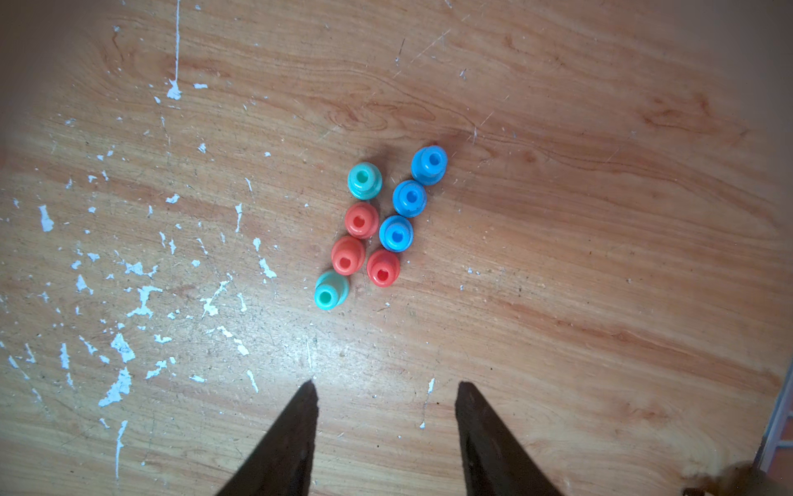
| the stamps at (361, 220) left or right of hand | Left |
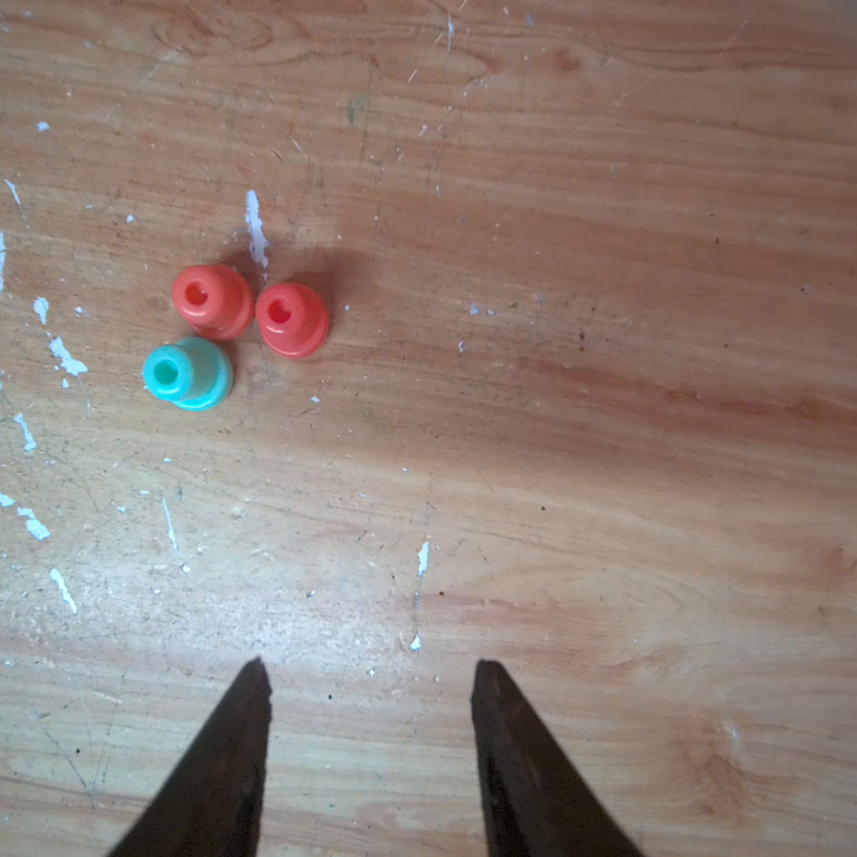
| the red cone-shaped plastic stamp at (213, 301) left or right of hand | Left |
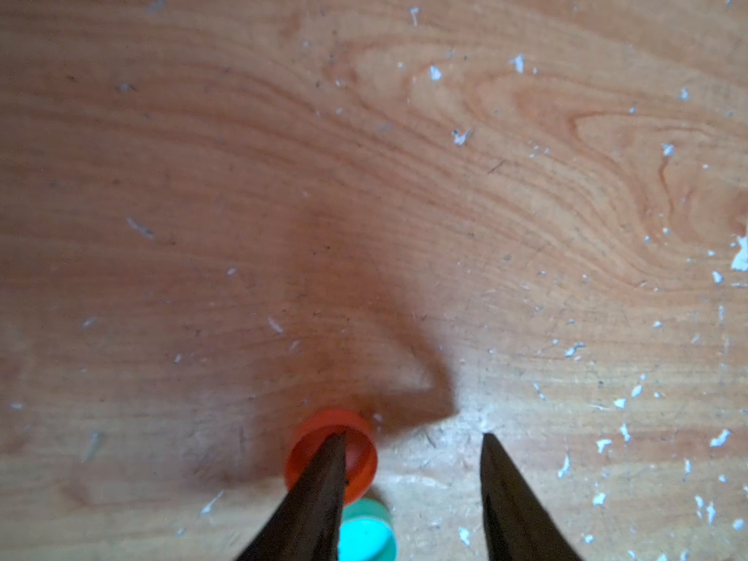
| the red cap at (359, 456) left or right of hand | Left |
